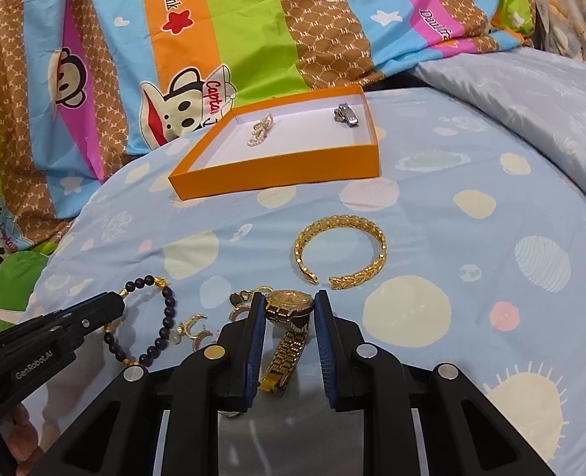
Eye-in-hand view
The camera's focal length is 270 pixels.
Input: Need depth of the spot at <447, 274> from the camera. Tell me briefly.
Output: The z-distance from the camera to the spot at <447, 274> is 0.138 meters.
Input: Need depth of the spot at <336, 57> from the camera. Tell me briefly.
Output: The z-distance from the camera to the spot at <336, 57> is 0.403 meters.
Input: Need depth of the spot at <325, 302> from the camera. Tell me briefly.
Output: The z-distance from the camera to the spot at <325, 302> is 0.107 meters.
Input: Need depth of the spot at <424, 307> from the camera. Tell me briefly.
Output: The z-distance from the camera to the spot at <424, 307> is 0.130 meters.
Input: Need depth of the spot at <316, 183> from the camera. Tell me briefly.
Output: The z-distance from the camera to the spot at <316, 183> is 0.231 meters.
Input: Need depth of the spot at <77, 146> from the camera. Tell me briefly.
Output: The z-distance from the camera to the spot at <77, 146> is 0.480 meters.
